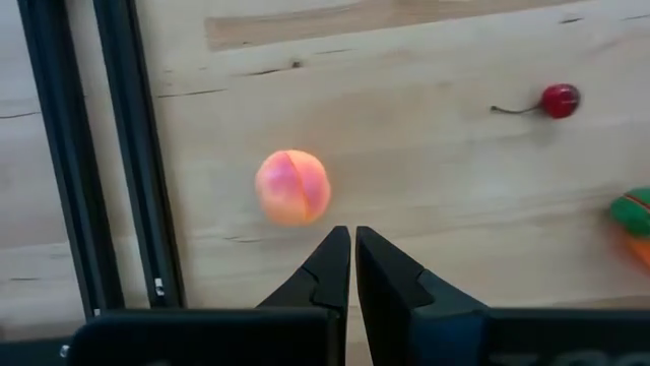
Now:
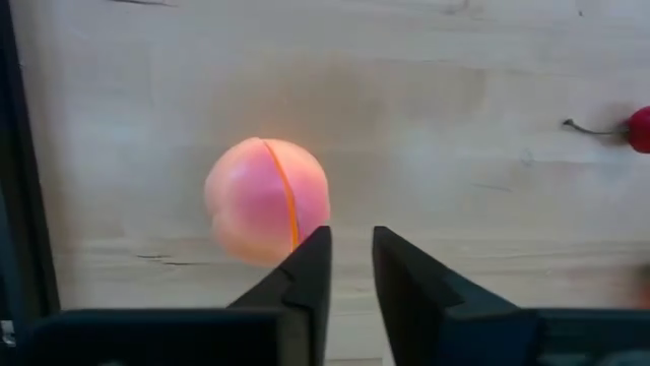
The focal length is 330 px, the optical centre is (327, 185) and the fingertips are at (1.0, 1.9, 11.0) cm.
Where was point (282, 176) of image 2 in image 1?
[296, 173]
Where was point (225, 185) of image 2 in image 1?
[264, 183]
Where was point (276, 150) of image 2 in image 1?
[292, 157]
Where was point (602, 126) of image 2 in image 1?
[524, 105]
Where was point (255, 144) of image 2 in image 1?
[279, 155]
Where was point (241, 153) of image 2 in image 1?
[271, 161]
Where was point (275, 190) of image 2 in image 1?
[293, 183]
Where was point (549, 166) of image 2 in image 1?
[491, 142]
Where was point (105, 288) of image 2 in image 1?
[206, 260]
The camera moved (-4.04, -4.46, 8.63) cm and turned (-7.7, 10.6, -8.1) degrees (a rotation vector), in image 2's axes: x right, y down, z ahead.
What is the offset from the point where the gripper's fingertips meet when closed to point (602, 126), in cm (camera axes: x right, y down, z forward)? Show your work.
Same point in image 1: (524, 105)
Lens distortion: small
Without the rotation = (524, 105) rotated by (7.7, -10.6, 8.1) degrees = (465, 89)
Disparity in x = 465 - 602 = -137 px
Pixels from centre = 465 - 327 = 138 px
Depth = (focal length × move right - pixels from centre × move ahead) / disparity = (330 × (-4.04) - 138 × 8.63) / (-137) = (-1333.2 - 1190.94) / (-137) = -2524.14 / (-137) = 18.4 cm
Right of the camera ≈ 15.6 cm
Down from the camera ≈ -3.4 cm
Offset = (right, down, depth) - fingertips = (15.6, -3.4, 18.4) - (1.0, 1.9, 11.0) = (14.6, -5.3, 7.4) cm
Is that point where the fingertips would close? no
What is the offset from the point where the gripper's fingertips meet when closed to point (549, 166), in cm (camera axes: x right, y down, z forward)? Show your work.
Same point in image 1: (491, 142)
Lens distortion: small
Without the rotation = (491, 142) rotated by (7.7, -10.6, 8.1) degrees = (430, 119)
Disparity in x = 430 - 549 = -119 px
Pixels from centre = 430 - 327 = 103 px
Depth = (focal length × move right - pixels from centre × move ahead) / disparity = (330 × (-4.04) - 103 × 8.63) / (-119) = (-1333.2 - 888.89) / (-119) = -2222.09 / (-119) = 18.7 cm
Right of the camera ≈ 12.8 cm
Down from the camera ≈ -1.1 cm
Offset = (right, down, depth) - fingertips = (12.8, -1.1, 18.7) - (1.0, 1.9, 11.0) = (11.8, -3.0, 7.7) cm
Is that point where the fingertips would close? no
